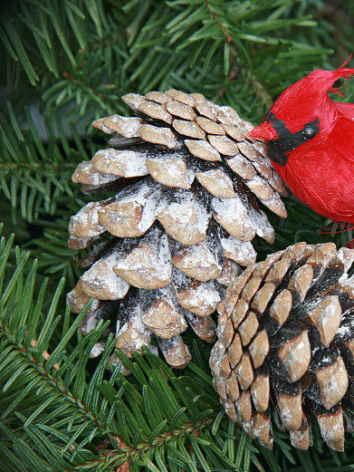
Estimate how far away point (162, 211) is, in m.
0.866
